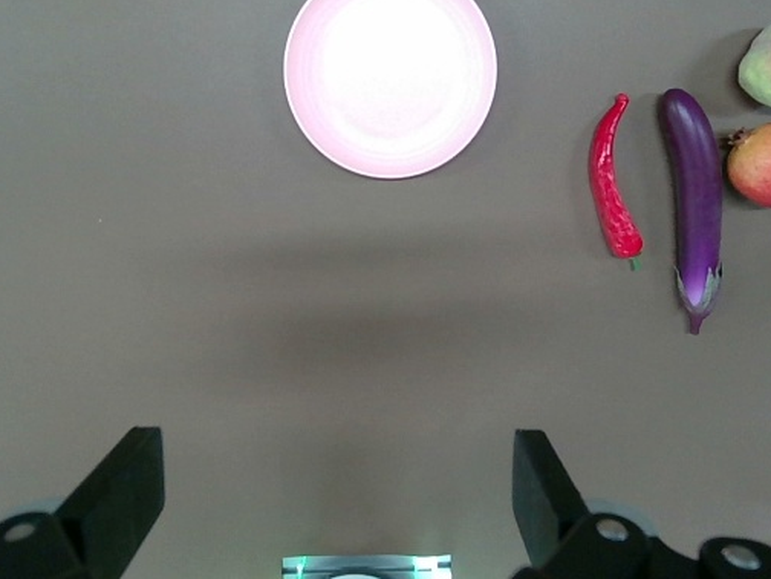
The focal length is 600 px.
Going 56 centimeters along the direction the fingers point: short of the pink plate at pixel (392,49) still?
Nope
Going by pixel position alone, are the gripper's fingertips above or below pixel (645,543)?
Above
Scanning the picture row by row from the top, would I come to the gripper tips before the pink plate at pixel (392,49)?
Nope
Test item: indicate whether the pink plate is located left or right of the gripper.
right
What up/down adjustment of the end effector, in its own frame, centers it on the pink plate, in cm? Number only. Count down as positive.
-18.5
